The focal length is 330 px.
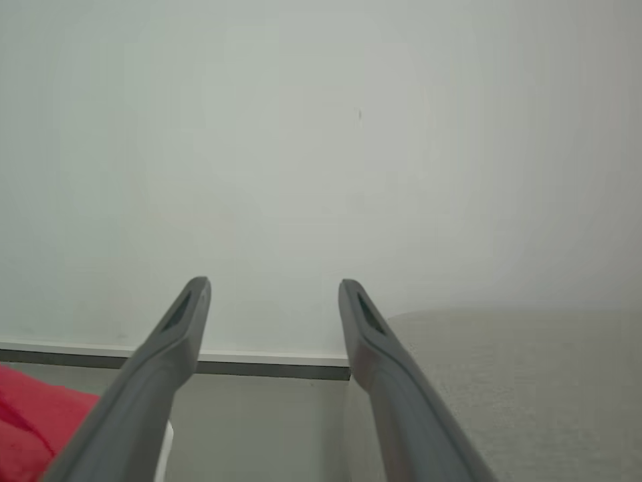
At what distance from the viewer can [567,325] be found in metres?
0.395

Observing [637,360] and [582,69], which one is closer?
[637,360]

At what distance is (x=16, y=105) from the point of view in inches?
21.44

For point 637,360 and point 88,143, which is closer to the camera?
point 637,360

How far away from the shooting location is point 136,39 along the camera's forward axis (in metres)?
0.530

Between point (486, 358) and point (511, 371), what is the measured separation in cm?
2.7

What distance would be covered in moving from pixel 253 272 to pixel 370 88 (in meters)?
0.405

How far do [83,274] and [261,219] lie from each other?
42.6 centimetres

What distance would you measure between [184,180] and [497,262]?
639 millimetres

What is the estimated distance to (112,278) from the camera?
0.668 metres

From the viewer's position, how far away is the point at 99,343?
0.722 m

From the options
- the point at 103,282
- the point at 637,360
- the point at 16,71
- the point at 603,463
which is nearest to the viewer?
the point at 603,463

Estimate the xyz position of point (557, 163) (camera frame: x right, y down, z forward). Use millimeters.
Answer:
(415, -136, 631)

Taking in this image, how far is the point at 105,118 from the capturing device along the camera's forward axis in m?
0.565

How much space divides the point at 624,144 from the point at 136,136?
0.870 m

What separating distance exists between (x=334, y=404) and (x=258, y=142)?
0.575 meters

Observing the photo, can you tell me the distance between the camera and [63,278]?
2.166ft

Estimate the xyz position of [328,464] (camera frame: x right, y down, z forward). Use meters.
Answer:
(0.015, 0.415, 0.578)

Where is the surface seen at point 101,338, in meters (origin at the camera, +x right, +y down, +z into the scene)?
(-0.534, 0.236, 0.717)

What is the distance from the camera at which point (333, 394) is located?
742 mm

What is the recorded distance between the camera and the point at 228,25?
1.751 ft

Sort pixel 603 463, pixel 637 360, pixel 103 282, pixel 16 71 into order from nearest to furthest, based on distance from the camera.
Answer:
pixel 603 463, pixel 637 360, pixel 16 71, pixel 103 282

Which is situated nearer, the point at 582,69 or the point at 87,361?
the point at 582,69
